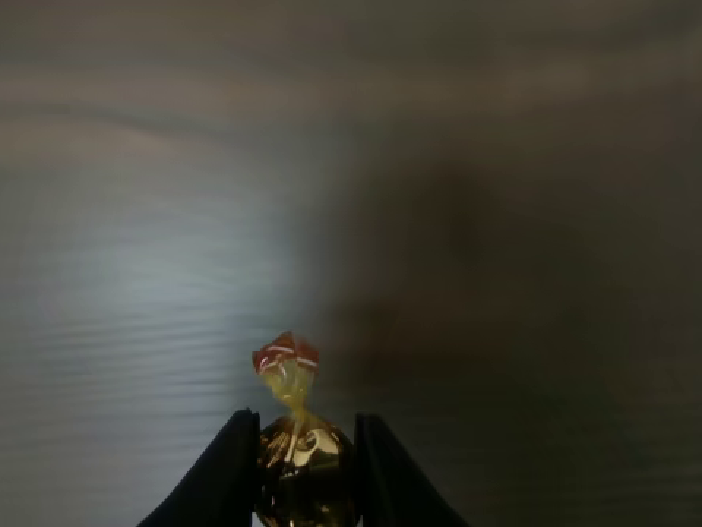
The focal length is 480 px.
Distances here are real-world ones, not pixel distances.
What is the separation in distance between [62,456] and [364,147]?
0.145 m

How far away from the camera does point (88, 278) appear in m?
0.154

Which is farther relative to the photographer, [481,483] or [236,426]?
[481,483]

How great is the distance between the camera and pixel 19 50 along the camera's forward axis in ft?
0.501

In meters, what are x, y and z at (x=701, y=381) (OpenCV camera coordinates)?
(0.113, 0.038, 0.161)

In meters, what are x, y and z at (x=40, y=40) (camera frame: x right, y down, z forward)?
(-0.104, -0.075, 0.153)

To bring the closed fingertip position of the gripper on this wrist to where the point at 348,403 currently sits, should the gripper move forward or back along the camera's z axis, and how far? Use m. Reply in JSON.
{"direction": "forward", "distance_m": 0.059}

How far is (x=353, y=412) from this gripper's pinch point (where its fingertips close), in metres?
0.062

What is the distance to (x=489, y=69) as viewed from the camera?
0.158 m

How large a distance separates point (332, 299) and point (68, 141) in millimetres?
103

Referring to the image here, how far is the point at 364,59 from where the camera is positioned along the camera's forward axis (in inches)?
6.18

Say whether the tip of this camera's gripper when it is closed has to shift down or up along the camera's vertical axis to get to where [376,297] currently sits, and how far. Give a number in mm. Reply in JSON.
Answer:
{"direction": "up", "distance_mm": 20}

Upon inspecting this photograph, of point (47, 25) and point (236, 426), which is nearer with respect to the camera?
point (236, 426)

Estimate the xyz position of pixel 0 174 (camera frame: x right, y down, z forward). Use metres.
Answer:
(-0.118, -0.030, 0.153)

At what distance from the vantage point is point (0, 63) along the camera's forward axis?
152 mm

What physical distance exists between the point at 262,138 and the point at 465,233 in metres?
0.073

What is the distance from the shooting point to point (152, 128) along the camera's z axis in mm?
155

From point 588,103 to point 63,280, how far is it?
7.17 inches

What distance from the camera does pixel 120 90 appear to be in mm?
154

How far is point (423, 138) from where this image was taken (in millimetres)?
158

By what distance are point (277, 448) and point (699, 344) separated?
0.146 m

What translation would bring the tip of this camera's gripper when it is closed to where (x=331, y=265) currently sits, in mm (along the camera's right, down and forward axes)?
(0, -31, 58)

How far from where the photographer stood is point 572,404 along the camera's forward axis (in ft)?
0.525

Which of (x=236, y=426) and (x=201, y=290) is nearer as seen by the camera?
(x=236, y=426)

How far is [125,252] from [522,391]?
139 millimetres
